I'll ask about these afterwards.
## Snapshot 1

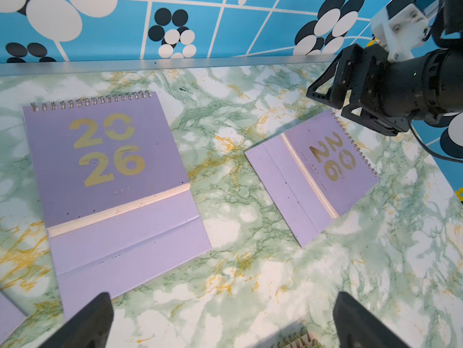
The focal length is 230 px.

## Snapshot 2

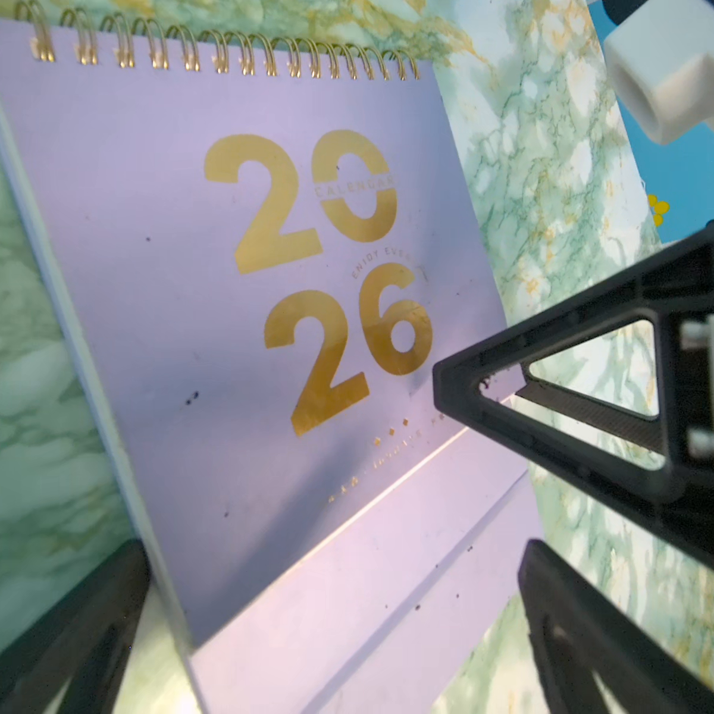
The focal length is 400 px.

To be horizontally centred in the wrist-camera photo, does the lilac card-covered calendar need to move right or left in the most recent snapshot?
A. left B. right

B.

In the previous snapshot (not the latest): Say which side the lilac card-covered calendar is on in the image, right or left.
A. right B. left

A.

